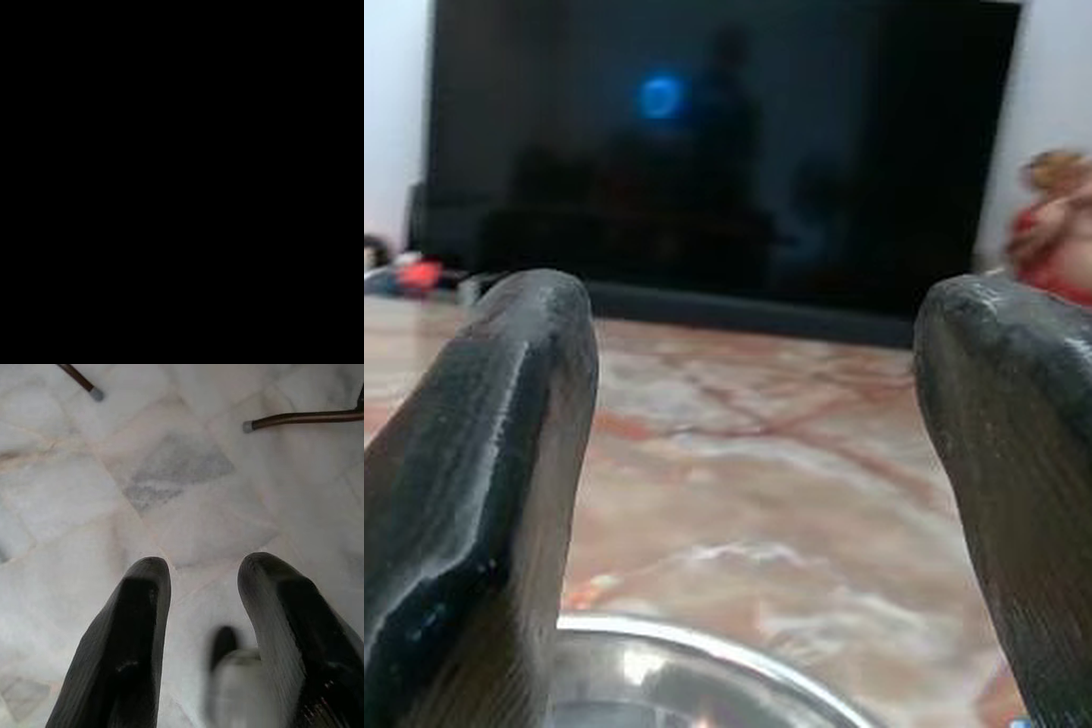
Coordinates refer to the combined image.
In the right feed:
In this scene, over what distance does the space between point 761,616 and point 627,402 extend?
0.906 ft

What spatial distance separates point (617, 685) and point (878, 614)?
16.6cm

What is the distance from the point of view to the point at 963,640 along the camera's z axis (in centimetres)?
37.1

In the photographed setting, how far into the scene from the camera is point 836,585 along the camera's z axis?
39.8 centimetres

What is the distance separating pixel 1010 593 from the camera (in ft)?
0.278

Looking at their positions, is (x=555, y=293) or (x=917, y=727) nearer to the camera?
(x=555, y=293)

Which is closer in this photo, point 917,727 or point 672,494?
point 917,727

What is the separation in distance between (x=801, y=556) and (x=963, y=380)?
0.341m

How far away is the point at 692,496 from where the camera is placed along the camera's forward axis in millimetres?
470

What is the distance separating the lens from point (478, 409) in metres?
0.064

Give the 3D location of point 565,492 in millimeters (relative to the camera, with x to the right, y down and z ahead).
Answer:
(-15, 12, 78)

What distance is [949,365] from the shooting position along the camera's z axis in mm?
95

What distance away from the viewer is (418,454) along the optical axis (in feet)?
0.203

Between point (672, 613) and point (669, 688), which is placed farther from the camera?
point (672, 613)

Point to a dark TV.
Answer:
(721, 126)

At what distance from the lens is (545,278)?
90 mm

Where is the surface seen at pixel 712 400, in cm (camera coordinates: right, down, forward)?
(-1.3, 2.7, 64.3)
